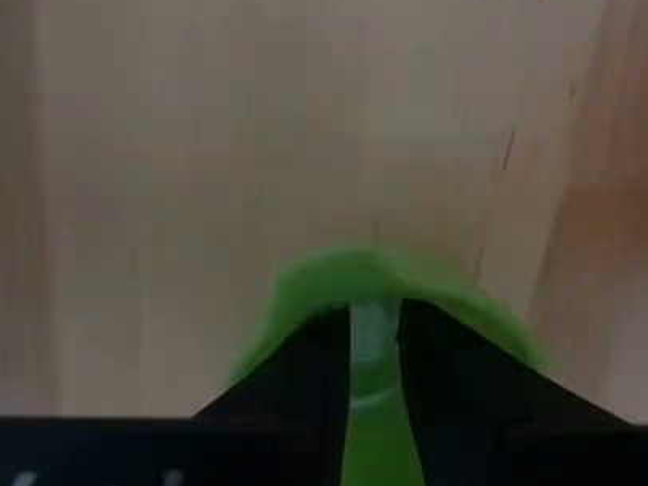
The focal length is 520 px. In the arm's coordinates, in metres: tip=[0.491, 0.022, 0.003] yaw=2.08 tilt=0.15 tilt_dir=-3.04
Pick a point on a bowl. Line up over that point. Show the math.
Bowl: pixel (372, 283)
Where the gripper would land: (381, 320)
Error right in the image ≈ -0.002 m
Error up in the image ≈ 0.008 m
Image right, in the arm's axes = (cos(yaw), sin(yaw)) = (cos(2.08), sin(2.08)) = (-0.487, 0.873)
Image up, in the arm's axes = (-sin(yaw), cos(yaw)) = (-0.873, -0.487)
Move = error right · image right + error up · image up = -0.002 · (-0.487, 0.873) + 0.008 · (-0.873, -0.487) = (-0.006, -0.006) m
New position = tip + move = (0.491, 0.022) + (-0.006, -0.006) = (0.485, 0.016) m
Distance to move = √((-0.006)² + (-0.006)²) = 0.008 m
Lined up before moving (within 0.02 m)? 0.008 < 0.02, so yes
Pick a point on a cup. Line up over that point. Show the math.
Cup: pixel (372, 406)
Where the gripper would land: (381, 320)
Error right in the image ≈ -0.001 m
Error up in the image ≈ -0.021 m
Image right, in the arm's axes = (cos(yaw), sin(yaw)) = (cos(2.08), sin(2.08)) = (-0.487, 0.873)
Image up, in the arm's axes = (-sin(yaw), cos(yaw)) = (-0.873, -0.487)
Move = error right · image right + error up · image up = -0.001 · (-0.487, 0.873) + (-0.021) · (-0.873, -0.487) = (0.019, 0.009) m
New position = tip + move = (0.491, 0.022) + (0.019, 0.009) = (0.510, 0.031) m
Distance to move = √(0.019² + 0.009²) = 0.021 m
Lined up before moving (within 0.02 m)? 0.021 ≥ 0.02, so no
